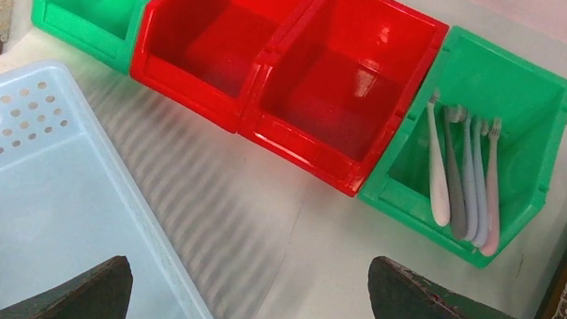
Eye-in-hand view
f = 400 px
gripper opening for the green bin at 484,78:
12 centimeters.
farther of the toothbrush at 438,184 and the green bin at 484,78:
The green bin.
